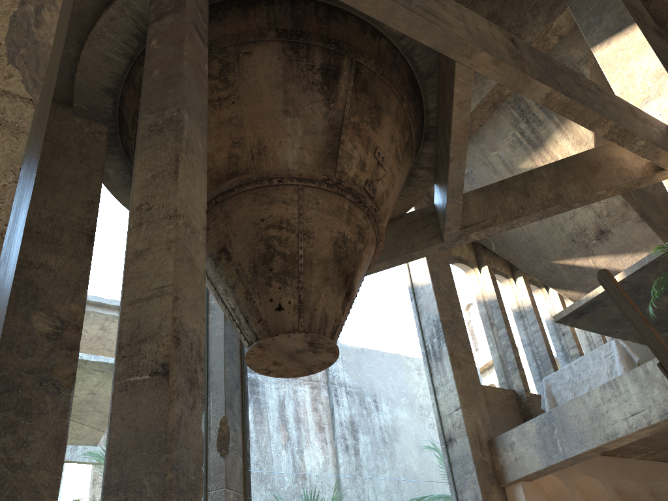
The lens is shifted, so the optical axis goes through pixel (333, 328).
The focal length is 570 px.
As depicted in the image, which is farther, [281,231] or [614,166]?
[614,166]

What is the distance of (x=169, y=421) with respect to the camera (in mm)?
2462

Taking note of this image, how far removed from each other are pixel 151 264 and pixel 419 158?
15.2ft

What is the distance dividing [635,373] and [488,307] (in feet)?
13.5

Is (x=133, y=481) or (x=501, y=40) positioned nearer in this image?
(x=133, y=481)

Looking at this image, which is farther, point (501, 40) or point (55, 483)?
point (501, 40)

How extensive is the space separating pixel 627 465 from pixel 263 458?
40.1m

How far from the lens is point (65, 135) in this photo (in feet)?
18.3

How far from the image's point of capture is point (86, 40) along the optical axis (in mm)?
5149

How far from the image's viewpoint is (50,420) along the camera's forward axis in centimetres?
423

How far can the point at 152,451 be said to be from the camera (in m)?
2.40

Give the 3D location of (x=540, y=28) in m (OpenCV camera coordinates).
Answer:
(3.20, -4.65, 8.90)

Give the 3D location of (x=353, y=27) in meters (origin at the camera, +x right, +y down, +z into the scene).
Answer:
(0.17, -2.71, 5.17)

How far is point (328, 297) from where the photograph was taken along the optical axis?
4911 mm

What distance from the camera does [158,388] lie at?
8.36 ft

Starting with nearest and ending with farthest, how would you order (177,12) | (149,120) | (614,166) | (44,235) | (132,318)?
1. (132,318)
2. (149,120)
3. (177,12)
4. (44,235)
5. (614,166)

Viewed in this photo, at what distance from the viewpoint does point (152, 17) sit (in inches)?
160

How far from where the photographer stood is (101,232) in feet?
63.9

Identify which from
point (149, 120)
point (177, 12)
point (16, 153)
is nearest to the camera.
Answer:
point (16, 153)

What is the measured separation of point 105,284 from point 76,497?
7006 millimetres

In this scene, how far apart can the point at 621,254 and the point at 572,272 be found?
34.9 inches

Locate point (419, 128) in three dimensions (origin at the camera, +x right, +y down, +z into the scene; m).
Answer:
(0.93, -2.15, 6.20)

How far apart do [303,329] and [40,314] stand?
2.10m
